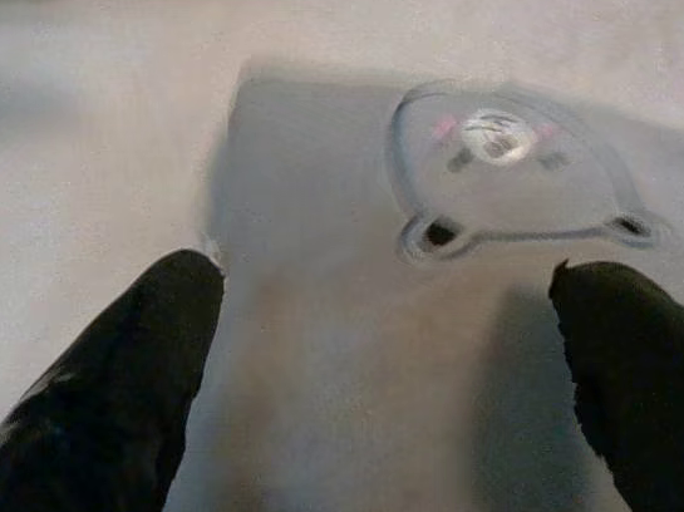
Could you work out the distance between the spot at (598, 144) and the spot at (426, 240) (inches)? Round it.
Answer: The distance is about 3 inches.
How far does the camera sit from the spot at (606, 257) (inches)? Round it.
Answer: Maybe 4 inches.
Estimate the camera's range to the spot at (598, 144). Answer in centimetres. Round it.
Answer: The spot at (598, 144) sits about 15 centimetres away.
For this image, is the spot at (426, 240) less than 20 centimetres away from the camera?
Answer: Yes.
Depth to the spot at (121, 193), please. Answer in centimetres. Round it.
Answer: Depth: 22 centimetres.
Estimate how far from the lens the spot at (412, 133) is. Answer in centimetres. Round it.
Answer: About 15 centimetres from the camera.
